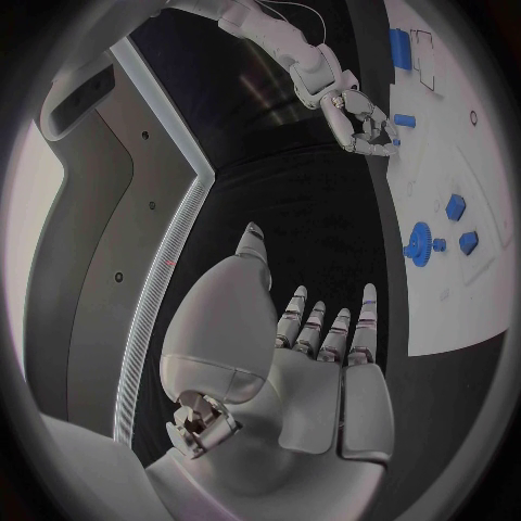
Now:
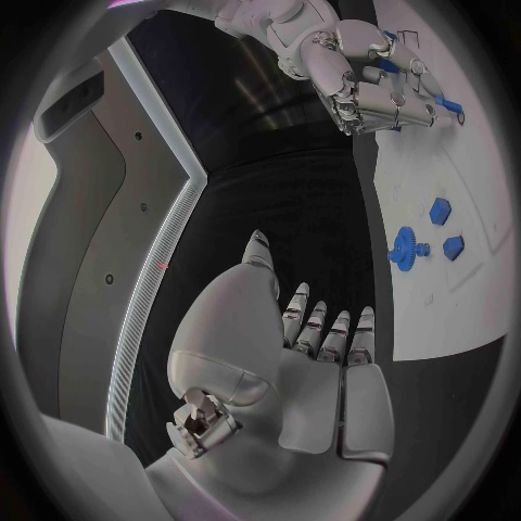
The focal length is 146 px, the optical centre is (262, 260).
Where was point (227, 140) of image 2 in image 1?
[234, 137]
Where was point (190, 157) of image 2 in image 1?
[197, 155]
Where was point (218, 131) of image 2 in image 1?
[225, 128]
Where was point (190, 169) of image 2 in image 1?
[198, 167]
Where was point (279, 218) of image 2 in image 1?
[289, 214]
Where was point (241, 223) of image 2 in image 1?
[251, 219]
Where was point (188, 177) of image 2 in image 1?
[196, 175]
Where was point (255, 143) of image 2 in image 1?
[263, 139]
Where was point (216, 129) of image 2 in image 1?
[223, 126]
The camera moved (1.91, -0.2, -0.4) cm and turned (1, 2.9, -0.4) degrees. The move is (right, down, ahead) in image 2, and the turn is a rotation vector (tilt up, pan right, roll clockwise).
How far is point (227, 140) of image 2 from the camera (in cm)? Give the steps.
In image 1: (234, 137)
Lens distortion: too large to triangulate
Depth by eye ≈ 138.3 cm
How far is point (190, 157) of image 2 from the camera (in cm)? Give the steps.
In image 1: (197, 155)
Lens distortion: too large to triangulate
Depth by eye ≈ 144.6 cm
